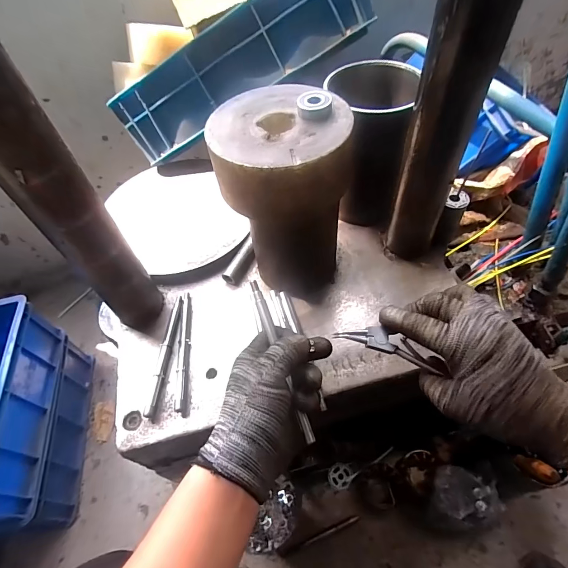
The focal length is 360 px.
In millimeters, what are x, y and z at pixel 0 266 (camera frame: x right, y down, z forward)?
(-843, -52, 1067)

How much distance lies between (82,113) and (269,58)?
1.709 feet

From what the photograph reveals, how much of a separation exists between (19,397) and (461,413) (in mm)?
731

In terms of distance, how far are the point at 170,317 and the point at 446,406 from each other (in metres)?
0.35

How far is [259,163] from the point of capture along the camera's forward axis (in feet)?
1.05

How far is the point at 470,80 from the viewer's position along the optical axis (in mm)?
327

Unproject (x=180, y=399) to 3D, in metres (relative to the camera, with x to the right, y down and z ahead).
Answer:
(-0.120, 0.134, 0.415)

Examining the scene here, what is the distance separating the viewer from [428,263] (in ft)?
1.68

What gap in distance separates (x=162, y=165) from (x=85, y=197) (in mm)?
337

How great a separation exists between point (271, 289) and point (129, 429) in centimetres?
24.2

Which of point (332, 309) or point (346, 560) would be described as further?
point (346, 560)

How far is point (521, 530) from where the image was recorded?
668mm

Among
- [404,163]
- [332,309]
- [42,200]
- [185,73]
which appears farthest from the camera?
[185,73]

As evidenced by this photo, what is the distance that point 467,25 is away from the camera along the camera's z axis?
0.29 metres

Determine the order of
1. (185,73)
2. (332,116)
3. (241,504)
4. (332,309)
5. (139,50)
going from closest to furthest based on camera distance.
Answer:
(241,504) → (332,116) → (332,309) → (185,73) → (139,50)

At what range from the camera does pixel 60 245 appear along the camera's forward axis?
359 mm

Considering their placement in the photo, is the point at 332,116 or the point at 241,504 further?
the point at 332,116

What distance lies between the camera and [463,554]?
2.150 ft

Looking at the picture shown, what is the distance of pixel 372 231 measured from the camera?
0.55 m

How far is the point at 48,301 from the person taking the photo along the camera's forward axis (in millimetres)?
1106

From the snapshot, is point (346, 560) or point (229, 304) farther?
point (346, 560)

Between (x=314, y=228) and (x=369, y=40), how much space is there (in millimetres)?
505

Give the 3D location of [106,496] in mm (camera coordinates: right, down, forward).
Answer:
(-375, 449, 759)
